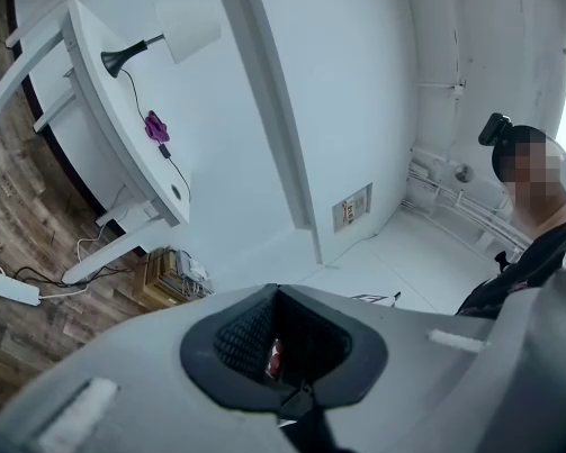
- farther from camera (point <411, 210> vs point <373, 93>): point <411, 210>
- point <259, 83> z-depth (cm): 79
- farther from camera (point <264, 235> vs point <268, 89>): point <264, 235>
